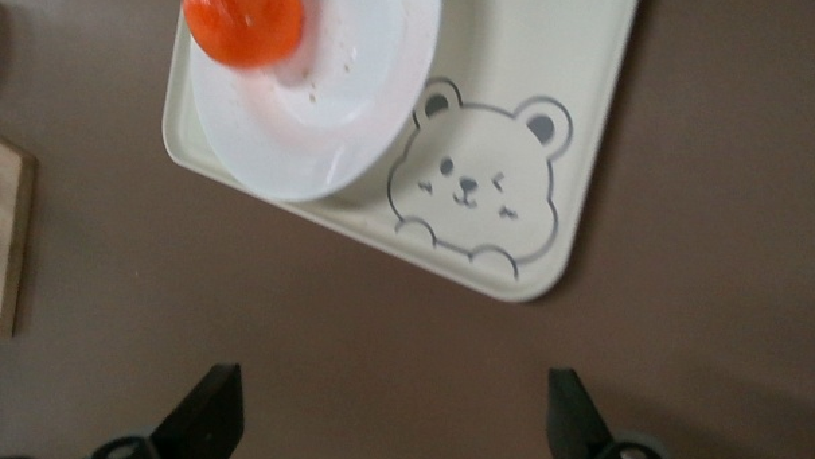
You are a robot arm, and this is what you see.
Which is closest to the pincers, the tray at (x=474, y=195) or the orange at (x=240, y=0)?
Answer: tray
Where is the plate at (x=297, y=127) left-right relative to the gripper fingers, and how far in inches? Use signs: + is right.
Answer: -3.4
In this camera frame, is the plate at (x=297, y=127) above or below where the gripper is pointing, i.e. should it move up or down?
Answer: up
